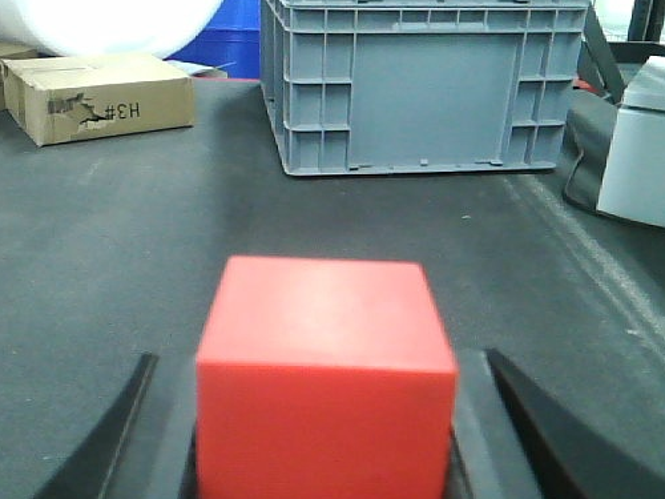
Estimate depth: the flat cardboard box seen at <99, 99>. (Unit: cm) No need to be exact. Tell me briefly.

Somewhere near 98 cm.

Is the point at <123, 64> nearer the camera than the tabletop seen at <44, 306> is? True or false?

false

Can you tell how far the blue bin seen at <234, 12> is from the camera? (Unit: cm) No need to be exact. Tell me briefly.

Around 154 cm.

